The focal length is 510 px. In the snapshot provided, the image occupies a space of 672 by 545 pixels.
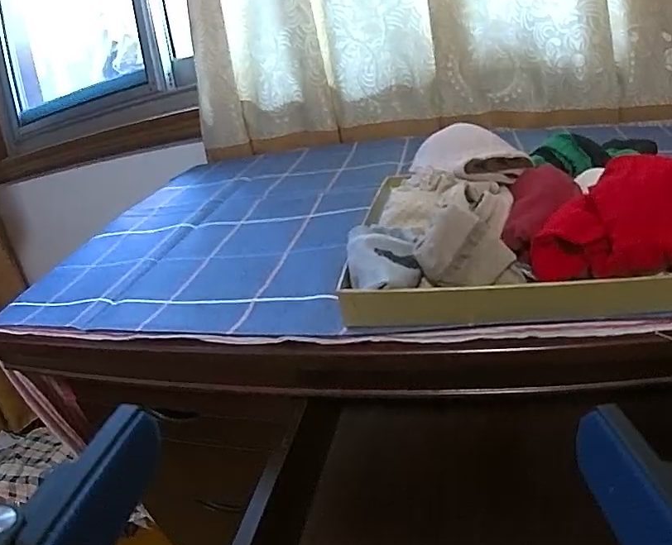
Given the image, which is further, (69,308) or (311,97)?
(311,97)

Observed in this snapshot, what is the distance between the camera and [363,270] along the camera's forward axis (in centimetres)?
36.2

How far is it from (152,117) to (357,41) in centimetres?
49.0

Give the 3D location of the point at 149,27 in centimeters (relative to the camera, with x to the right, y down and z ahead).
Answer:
(-40.8, -52.2, 94.7)

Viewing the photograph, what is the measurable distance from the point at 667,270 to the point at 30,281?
1569mm

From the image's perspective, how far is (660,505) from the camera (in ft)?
0.222

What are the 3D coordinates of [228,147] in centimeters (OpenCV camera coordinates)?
(-20.9, -23.9, 94.1)

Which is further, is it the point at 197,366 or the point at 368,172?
the point at 368,172

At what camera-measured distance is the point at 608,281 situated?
29.8cm

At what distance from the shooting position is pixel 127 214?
0.745 m

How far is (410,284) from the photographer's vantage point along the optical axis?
350 mm

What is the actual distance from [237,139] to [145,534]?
0.916 m

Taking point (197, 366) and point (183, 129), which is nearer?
point (197, 366)

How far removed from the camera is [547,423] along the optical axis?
1.429ft

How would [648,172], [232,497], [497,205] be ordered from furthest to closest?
[232,497]
[497,205]
[648,172]

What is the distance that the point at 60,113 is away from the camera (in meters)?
1.114

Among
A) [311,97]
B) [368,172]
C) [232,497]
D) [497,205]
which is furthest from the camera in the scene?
[311,97]

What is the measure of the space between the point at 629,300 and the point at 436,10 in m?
0.605

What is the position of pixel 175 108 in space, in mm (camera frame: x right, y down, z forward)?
(-339, -341, 988)

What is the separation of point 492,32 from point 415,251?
1.806ft

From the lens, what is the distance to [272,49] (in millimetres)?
814

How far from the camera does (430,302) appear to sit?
1.109 feet

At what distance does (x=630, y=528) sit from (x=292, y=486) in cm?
32.7
